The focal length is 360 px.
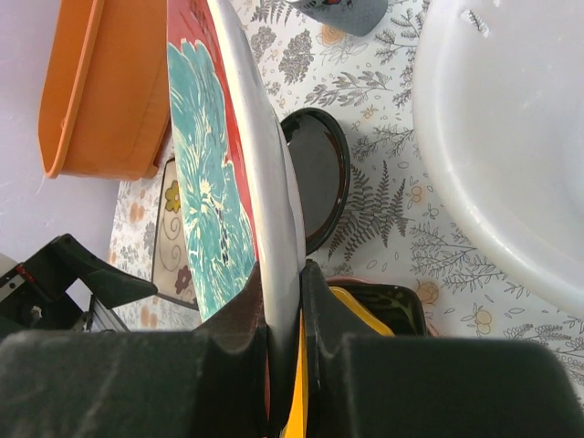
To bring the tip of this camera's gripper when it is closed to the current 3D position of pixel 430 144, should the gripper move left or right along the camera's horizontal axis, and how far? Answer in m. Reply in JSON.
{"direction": "right", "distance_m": 0.054}

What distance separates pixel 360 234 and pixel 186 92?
0.197 m

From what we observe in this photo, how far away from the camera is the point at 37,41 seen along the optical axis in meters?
0.700

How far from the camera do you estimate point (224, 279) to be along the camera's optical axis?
0.234m

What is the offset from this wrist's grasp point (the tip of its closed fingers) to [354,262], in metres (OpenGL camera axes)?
(0.060, -0.018, -0.188)

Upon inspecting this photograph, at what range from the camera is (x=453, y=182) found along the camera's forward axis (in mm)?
129

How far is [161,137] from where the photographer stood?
0.641m

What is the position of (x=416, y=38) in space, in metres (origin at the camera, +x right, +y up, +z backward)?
(0.109, 0.161, -0.311)

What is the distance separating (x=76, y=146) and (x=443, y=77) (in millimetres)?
578

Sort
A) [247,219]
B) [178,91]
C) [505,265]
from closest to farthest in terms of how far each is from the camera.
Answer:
[505,265], [247,219], [178,91]

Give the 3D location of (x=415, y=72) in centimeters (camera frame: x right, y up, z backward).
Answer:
(5.0, 6.1, -14.4)

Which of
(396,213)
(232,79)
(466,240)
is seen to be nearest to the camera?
(232,79)

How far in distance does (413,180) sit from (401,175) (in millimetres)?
13

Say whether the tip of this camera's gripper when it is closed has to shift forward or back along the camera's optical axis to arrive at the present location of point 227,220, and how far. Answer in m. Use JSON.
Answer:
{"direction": "forward", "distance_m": 0.065}

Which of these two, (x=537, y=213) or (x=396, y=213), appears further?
(x=396, y=213)

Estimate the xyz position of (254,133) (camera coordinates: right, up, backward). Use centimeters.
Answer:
(-1.0, 2.2, -8.9)

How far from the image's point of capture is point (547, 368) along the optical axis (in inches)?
1.26

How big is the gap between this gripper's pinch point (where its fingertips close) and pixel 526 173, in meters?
0.117

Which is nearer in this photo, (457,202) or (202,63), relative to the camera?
(457,202)

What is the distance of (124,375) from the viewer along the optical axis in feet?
0.105

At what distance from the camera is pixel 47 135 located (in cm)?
70.4

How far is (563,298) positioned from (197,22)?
17.5 centimetres

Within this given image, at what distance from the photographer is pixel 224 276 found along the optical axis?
23.2 cm

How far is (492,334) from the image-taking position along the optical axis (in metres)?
0.248

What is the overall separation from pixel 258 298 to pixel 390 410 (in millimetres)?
72

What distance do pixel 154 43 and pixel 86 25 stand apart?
24.7 centimetres

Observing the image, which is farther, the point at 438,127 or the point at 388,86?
the point at 388,86
